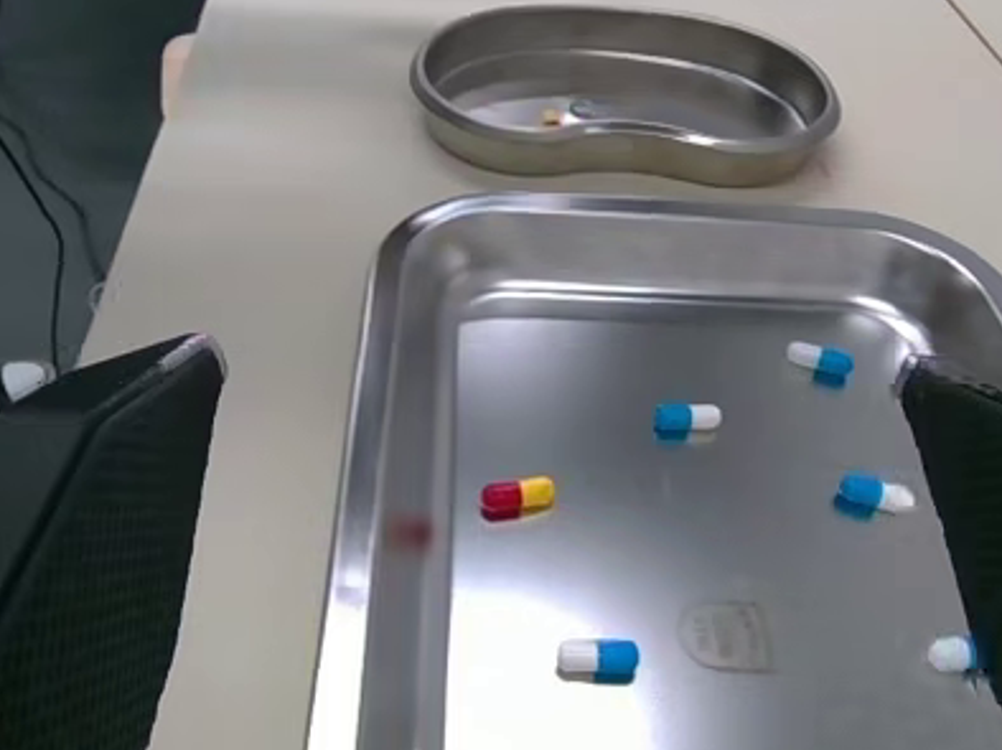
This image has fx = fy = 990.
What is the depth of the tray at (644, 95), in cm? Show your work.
Physical size: about 17.2 cm
Opposite edges: (412, 83), (838, 106)
Apparent size = sqrt((838 - 412)^2 + (106 - 83)^2) = 427 px
Distance = focal length * physical size / apparent size = 990 * 17.2 / 427 = 39.9 cm
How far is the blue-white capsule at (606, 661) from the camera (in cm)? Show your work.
Physical size: about 1.9 cm
Opposite edges: (558, 661), (637, 661)
Apparent size = 637 - 558 = 79 px
Distance = focal length * physical size / apparent size = 990 * 1.9 / 79 = 23.8 cm
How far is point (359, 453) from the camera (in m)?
0.253
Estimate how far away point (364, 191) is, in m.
0.380
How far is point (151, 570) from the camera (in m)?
0.080
